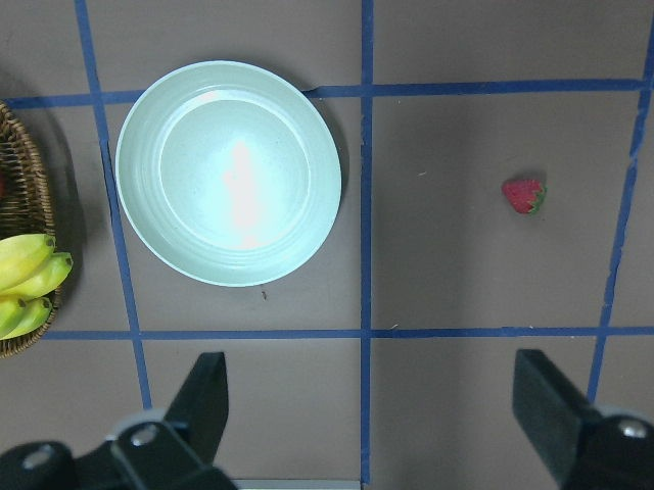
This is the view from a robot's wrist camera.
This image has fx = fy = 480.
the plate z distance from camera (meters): 0.430
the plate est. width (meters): 0.194
